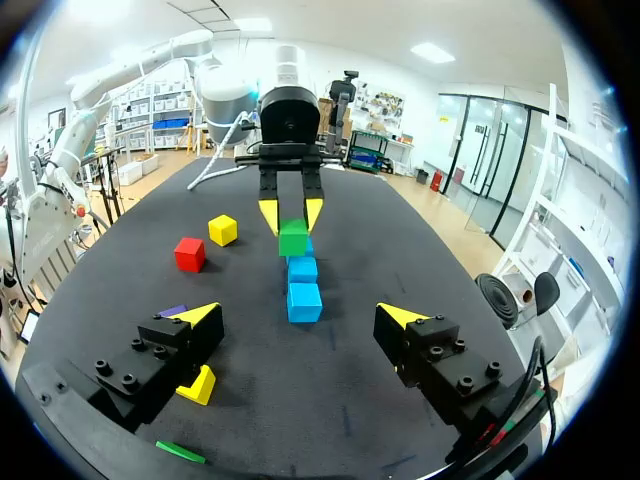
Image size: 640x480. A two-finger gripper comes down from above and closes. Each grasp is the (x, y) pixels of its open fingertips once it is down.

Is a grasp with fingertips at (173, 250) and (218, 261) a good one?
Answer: Yes

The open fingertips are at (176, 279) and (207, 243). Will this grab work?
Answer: Yes

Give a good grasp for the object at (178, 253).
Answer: [[172, 255], [213, 264]]

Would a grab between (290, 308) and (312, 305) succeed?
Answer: No

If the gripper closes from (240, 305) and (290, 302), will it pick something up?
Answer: No

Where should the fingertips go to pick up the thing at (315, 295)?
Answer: [[277, 307], [325, 307]]

